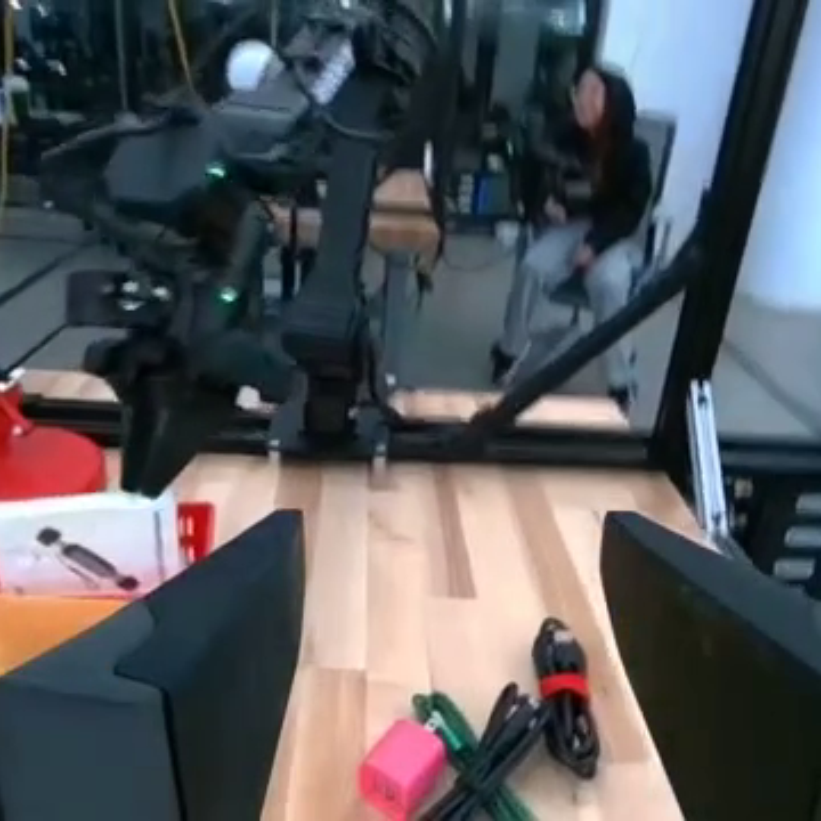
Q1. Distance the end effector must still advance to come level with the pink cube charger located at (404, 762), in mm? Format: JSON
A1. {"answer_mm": 221}

